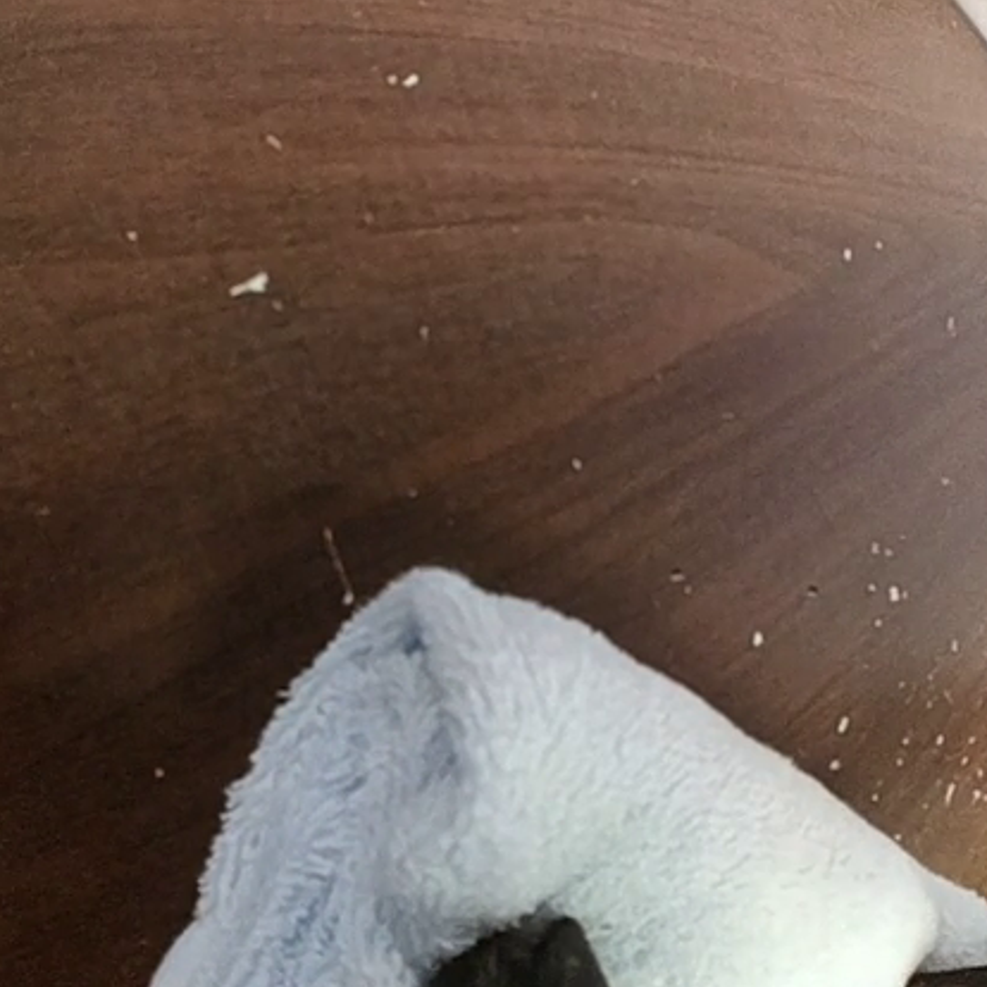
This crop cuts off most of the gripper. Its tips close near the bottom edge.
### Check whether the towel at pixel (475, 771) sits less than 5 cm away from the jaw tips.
yes

